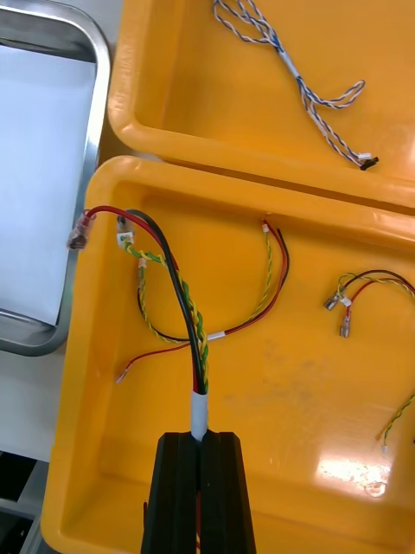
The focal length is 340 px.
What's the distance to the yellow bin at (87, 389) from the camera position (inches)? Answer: 9.8 inches.
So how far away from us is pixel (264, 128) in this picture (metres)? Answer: 0.258 metres.
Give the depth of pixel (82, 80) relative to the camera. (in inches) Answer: 10.2 inches.
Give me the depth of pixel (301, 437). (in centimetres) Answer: 30.1 centimetres.
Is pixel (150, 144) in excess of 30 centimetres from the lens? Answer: No.
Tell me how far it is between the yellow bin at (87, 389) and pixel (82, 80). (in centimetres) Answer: 23.4 centimetres.
